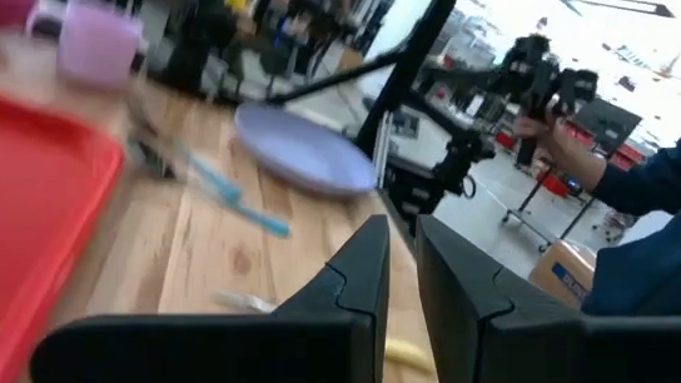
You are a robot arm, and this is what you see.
Relative to where the hand is now, is the tray at (43,162) left or right? Reply in plain English.

Compared with the jaws, the tray at (43,162) is off to the left.

Robot self-check: advance 20 cm in gripper direction; still short of the tray at (43,162)? (Y/N)

Y.

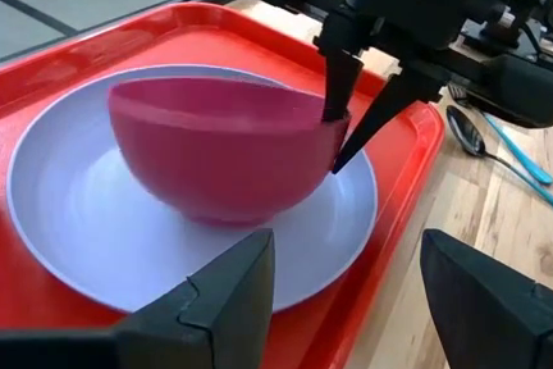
Relative to where the hand is now, is the pink bowl at (229,147) left or right? Reply in plain English.

Compared with the jaws, the pink bowl at (229,147) is off to the left.

Robot self-check: advance 20 cm in gripper direction; still short of the pink bowl at (229,147)? (Y/N)

N.

